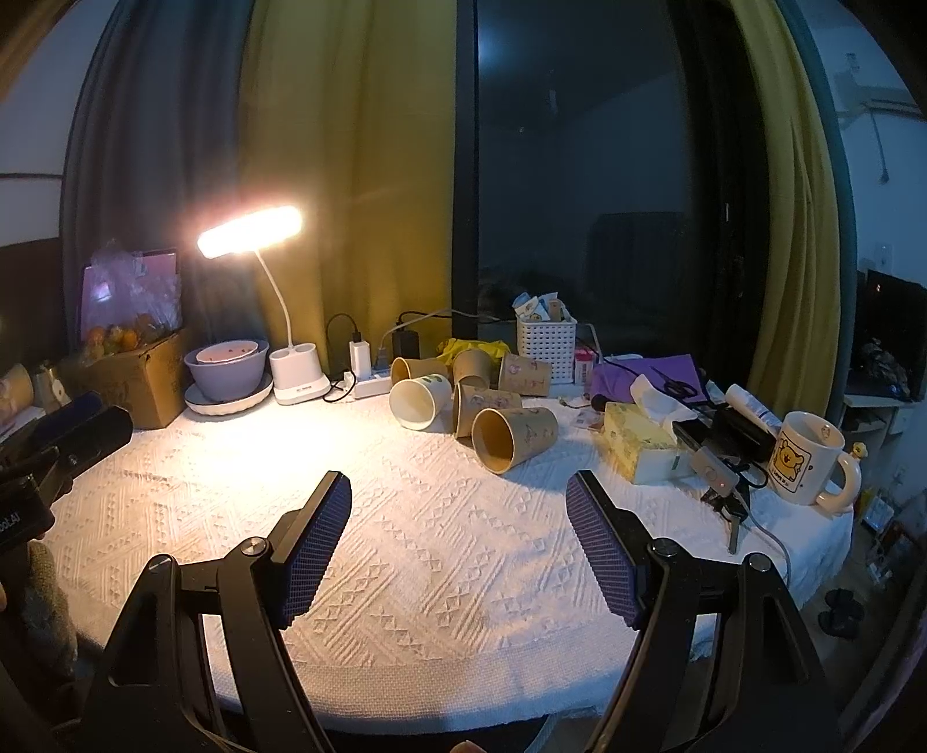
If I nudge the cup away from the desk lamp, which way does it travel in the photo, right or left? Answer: right
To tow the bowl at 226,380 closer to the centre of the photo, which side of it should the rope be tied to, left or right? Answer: right
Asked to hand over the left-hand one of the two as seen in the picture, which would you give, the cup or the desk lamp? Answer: the desk lamp
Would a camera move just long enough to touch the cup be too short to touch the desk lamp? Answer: yes
